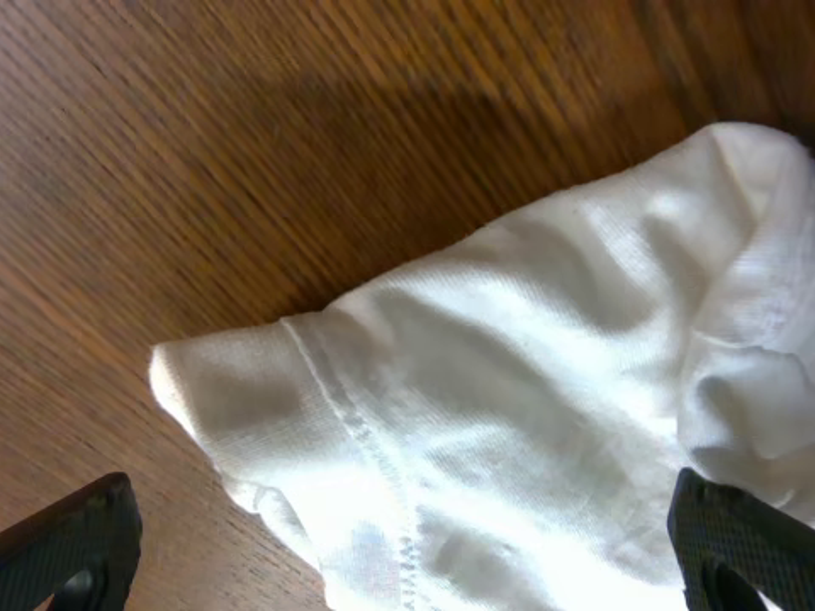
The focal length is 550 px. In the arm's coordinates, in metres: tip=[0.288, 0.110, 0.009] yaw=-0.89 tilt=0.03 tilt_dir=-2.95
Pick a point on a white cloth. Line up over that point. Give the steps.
White cloth: at (676, 321)
Spot straight below the gripper: (405, 461)
Offset right in the image ≈ 0.045 m
Offset up in the image ≈ 0.029 m
Image right, in the arm's axes = (cos(yaw), sin(yaw)) = (cos(-0.89), sin(-0.89)) = (0.629, -0.777)
Image up, in the arm's axes = (-sin(yaw), cos(yaw)) = (0.777, 0.629)
Move = offset right × image right + offset up × image up = 0.045 × (0.629, -0.777) + 0.029 × (0.777, 0.629) = (0.051, -0.017) m
Target = tip + move = (0.288, 0.110) + (0.051, -0.017) = (0.339, 0.093) m
Length of the move = √(0.051² + (-0.017)²) = 0.054 m
Lined up before the move (within 0.02 m)? 0.054 ≥ 0.02, so no
